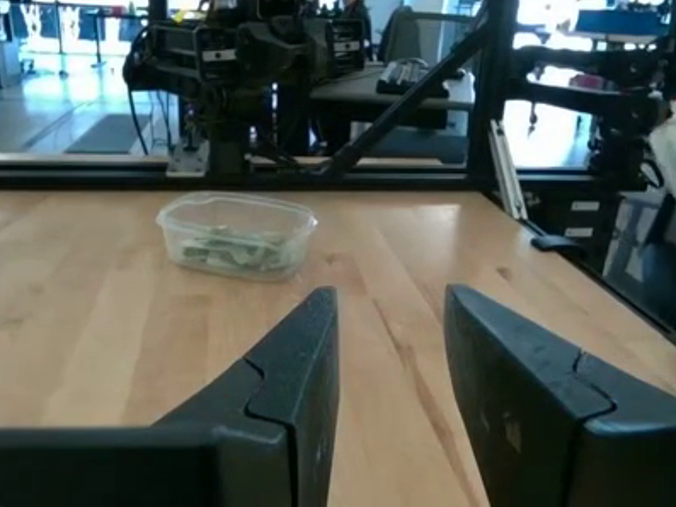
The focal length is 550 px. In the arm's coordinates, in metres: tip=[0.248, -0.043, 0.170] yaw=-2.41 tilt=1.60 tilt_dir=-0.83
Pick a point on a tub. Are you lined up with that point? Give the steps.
Tub: pixel (237, 235)
Going straight down, the gripper lands: below the picture
Error right in the picture ≈ -0.096 m
Error up in the picture ≈ 0.374 m
Picture right, in the arm's axes = (cos(yaw), sin(yaw)) = (cos(-2.41), sin(-2.41)) = (-0.744, -0.668)
Picture up, in the arm's axes = (-sin(yaw), cos(yaw)) = (0.668, -0.744)
Move = error right · picture right + error up · picture up = -0.096 · (-0.744, -0.668) + 0.374 · (0.668, -0.744) = (0.321, -0.214) m
Target = tip + move = (0.248, -0.043) + (0.321, -0.214) = (0.569, -0.257) m
Distance to move = √(0.321² + (-0.214)²) = 0.386 m
Lined up (within 0.02 m)? 0.386 ≥ 0.02, so no
